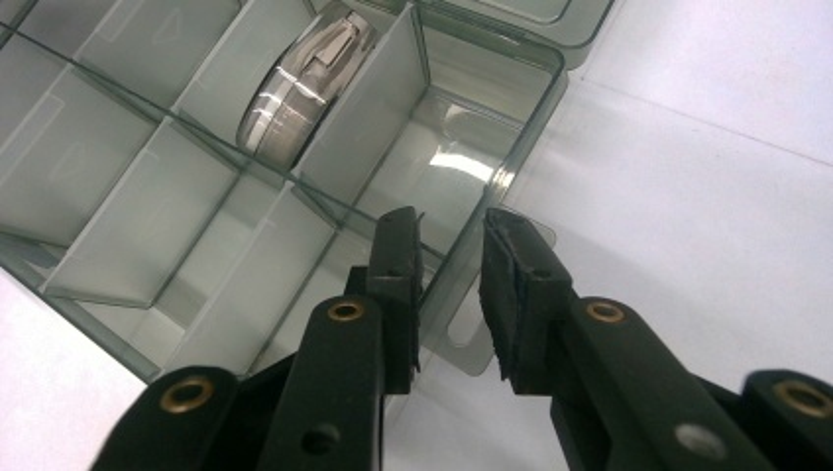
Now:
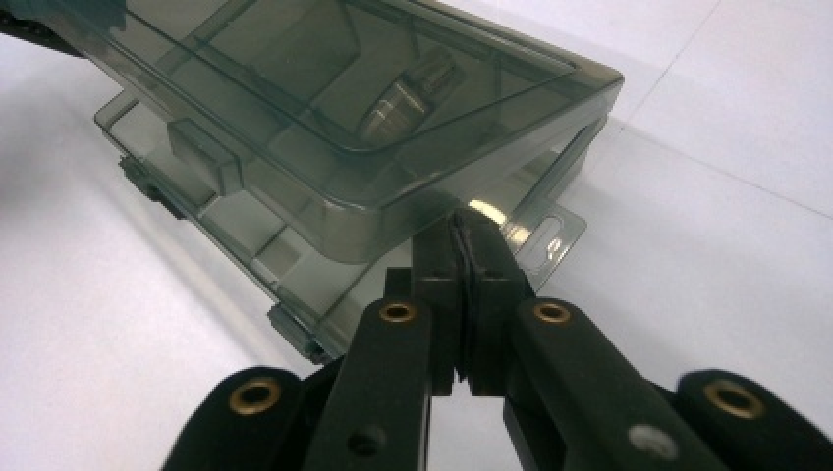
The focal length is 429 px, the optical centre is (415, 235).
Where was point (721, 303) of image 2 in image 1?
[720, 290]
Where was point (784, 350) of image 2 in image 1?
[796, 340]
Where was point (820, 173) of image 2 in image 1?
[822, 111]
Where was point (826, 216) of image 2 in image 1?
[832, 166]
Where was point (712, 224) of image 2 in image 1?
[701, 192]
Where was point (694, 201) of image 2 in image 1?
[678, 164]
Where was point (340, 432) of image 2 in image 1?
on the gripper
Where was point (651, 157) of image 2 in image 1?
[622, 113]
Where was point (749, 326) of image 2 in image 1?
[754, 316]
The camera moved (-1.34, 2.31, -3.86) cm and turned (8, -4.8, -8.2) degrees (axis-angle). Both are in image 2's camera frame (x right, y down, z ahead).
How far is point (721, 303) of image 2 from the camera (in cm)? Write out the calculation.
Match in image 1: (720, 290)
Lens distortion: small
Corrected for the turn = (720, 290) rotated by (-8, 4.8, 8.2) degrees = (774, 409)
Disparity in y = 409 − 303 = 106 px
Pixels from centre = 409 − 235 = 174 px
Depth = (focal length × move down − pixels from centre × move ahead) ÷ disparity = (429 × 2.31 − 174 × (-3.86)) ÷ 106 = (990.99 − (-671.64)) ÷ 106 = 1662.63 ÷ 106 = 15.7 cm
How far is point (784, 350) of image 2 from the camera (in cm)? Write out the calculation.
Match in image 1: (796, 340)
Lens distortion: small
Corrected for the turn = (796, 340) rotated by (-8, 4.8, 8.2) degrees = (864, 484)
Disparity in y = 484 − 350 = 134 px
Pixels from centre = 484 − 235 = 249 px
Depth = (focal length × move down − pixels from centre × move ahead) ÷ disparity = (429 × 2.31 − 249 × (-3.86)) ÷ 134 = (990.99 − (-961.14)) ÷ 134 = 1952.13 ÷ 134 = 14.6 cm
